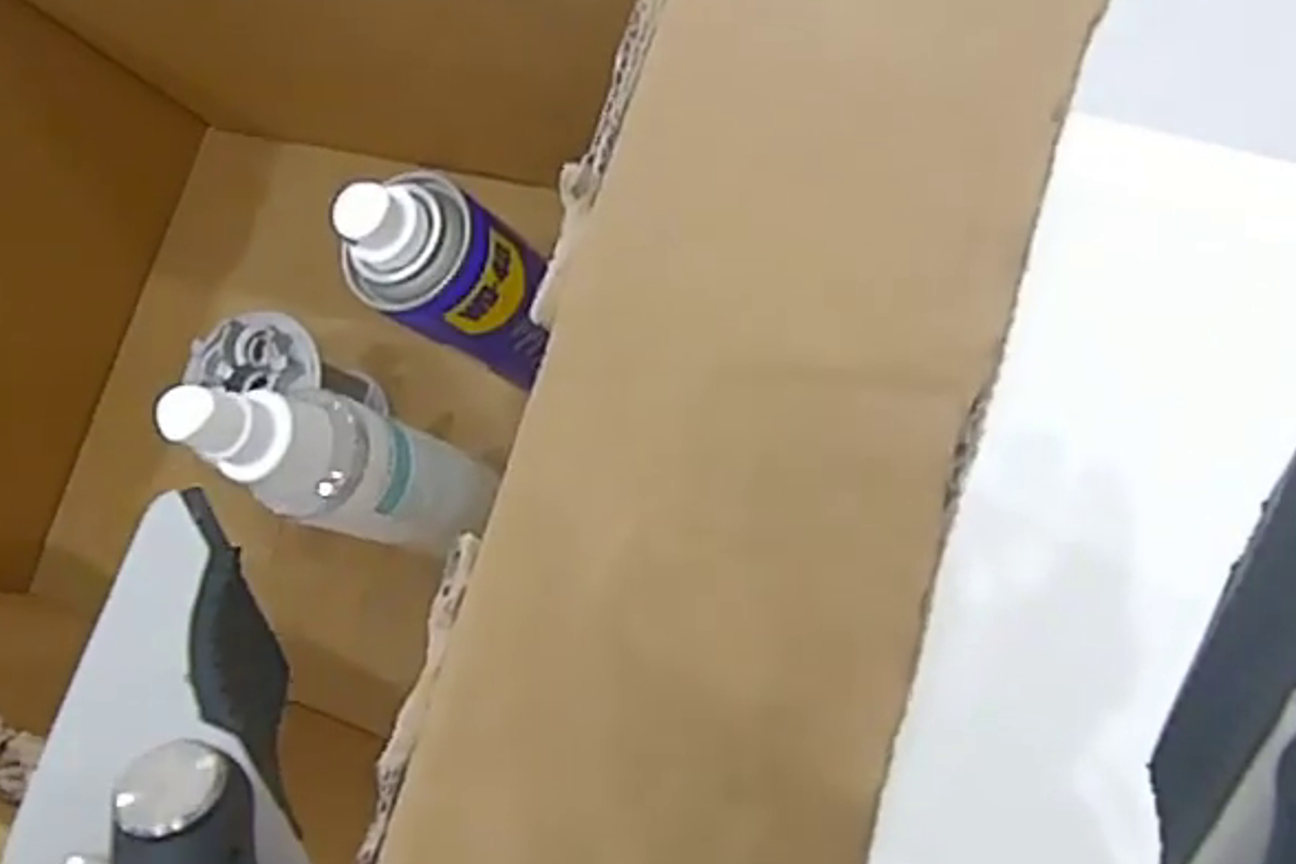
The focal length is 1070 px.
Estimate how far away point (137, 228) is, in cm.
44.5
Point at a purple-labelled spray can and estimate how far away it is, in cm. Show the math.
Position in the image: (444, 272)
Edges: (412, 329), (479, 203)
Apparent size = √((479 - 412)² + (329 - 203)²) = 143 px
Actual size ≈ 4.2 cm
Depth = focal length · actual size / apparent size = 1070 · 4.2 / 143 = 31.4 cm
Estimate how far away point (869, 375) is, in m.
0.15
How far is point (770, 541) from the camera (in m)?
0.16
